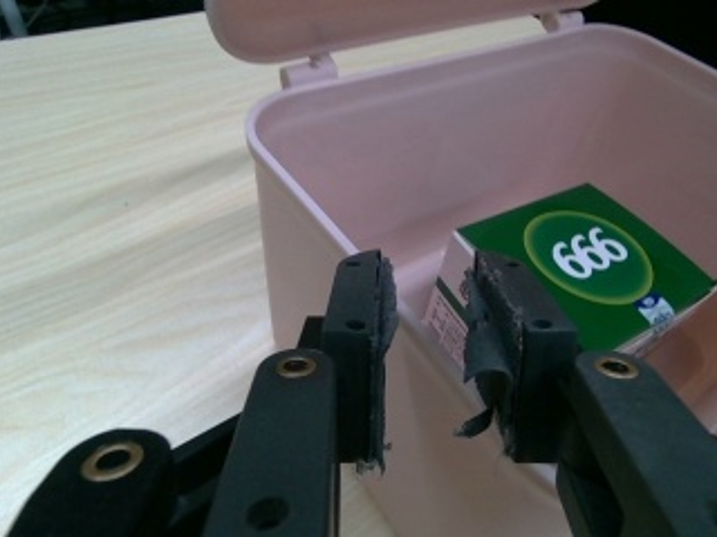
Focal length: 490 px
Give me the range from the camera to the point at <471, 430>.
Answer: Approx. 8.3 cm
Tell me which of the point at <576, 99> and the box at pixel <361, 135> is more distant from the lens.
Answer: The point at <576, 99>
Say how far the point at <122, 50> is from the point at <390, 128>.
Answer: Approx. 33.9 cm
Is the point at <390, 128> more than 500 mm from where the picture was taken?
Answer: No
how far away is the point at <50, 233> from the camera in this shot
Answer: Approx. 28.3 cm
